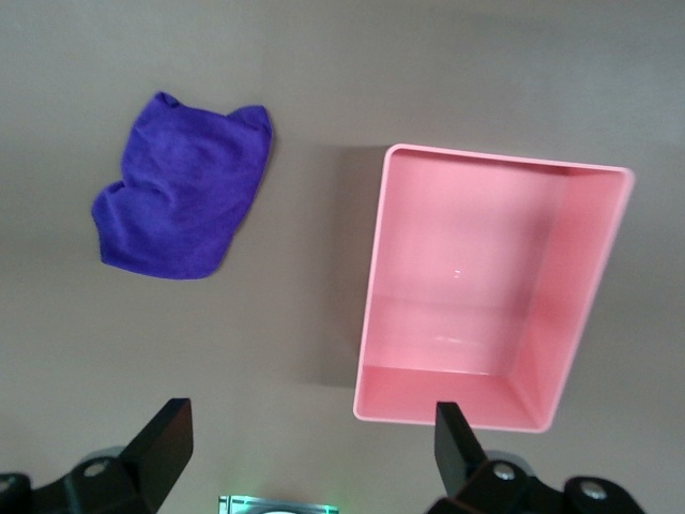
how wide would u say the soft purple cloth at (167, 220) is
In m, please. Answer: 0.154 m or so.
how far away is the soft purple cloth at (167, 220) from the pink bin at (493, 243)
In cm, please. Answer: roughly 40.5 cm
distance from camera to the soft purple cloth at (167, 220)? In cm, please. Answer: I'd estimate 49.6 cm.
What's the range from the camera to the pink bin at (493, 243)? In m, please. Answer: 0.526 m, roughly.
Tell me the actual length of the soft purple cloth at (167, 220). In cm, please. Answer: I'd say 22.7 cm.
